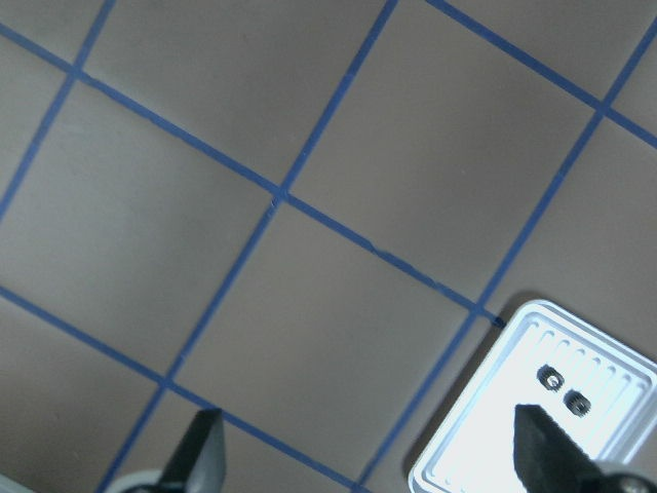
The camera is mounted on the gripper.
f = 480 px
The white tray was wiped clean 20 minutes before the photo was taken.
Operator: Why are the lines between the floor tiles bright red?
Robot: They're not red; they're blue.
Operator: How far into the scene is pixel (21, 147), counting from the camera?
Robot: Maybe 48.1 cm.
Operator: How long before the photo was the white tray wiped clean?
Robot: It was wiped clean 20 minutes before the photo.
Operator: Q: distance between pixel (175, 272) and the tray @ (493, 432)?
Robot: Best guess: 37.9 cm.
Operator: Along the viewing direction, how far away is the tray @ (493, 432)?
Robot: The tray @ (493, 432) sits about 51.4 cm away.
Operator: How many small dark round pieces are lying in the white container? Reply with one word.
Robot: Two
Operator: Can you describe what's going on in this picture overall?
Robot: The camera looks down at a surface of grey-brown tiles divided by blue lines. A white tray with a couple of small dark round parts sits at the lower right. Dark gripper fingers poke in along the bottom edge.
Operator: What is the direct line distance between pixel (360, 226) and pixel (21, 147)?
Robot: I'd say 35.3 cm.
